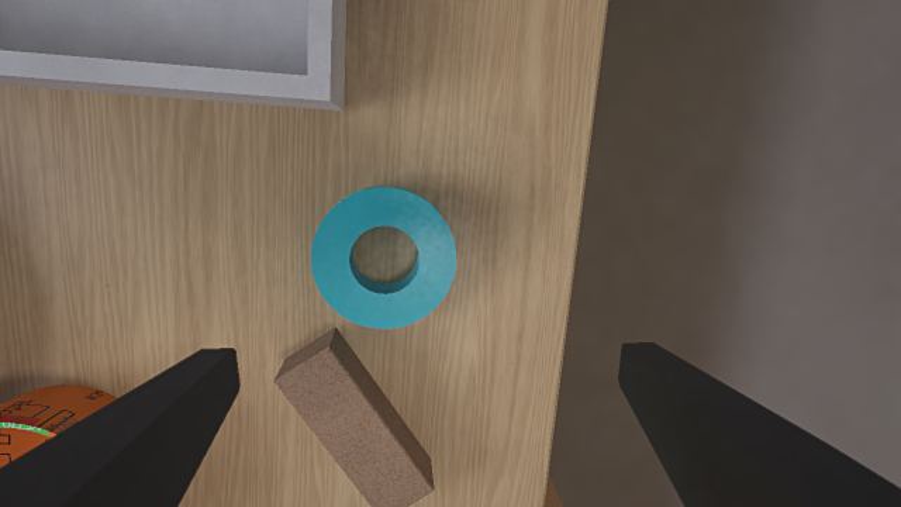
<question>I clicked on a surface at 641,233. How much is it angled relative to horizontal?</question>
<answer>About 90 degrees</answer>
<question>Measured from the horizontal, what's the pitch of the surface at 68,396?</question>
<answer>About 83 degrees</answer>
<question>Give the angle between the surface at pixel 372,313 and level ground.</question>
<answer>About 0 degrees</answer>
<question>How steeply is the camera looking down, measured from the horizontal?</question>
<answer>About 77 degrees</answer>
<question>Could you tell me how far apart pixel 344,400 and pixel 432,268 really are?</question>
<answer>About 7.4cm</answer>
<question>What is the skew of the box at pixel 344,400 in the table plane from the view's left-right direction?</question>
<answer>About 58 degrees</answer>
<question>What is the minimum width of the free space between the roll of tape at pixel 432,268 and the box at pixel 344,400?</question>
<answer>About 1.3cm</answer>
